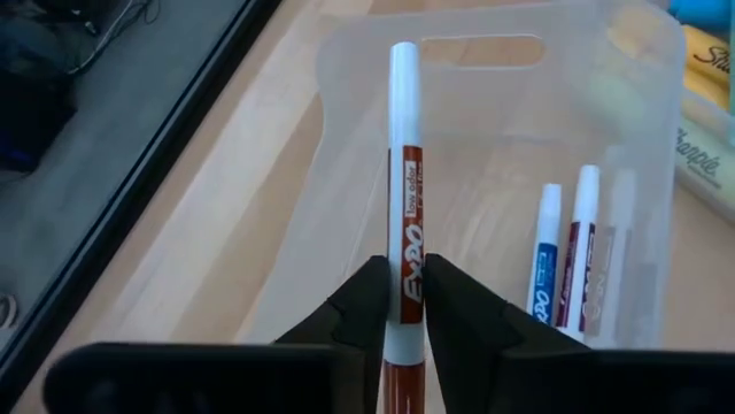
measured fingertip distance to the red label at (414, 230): 0.015 meters
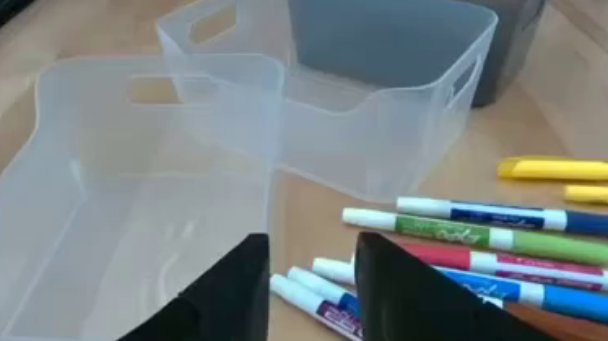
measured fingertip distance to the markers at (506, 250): 0.209 meters
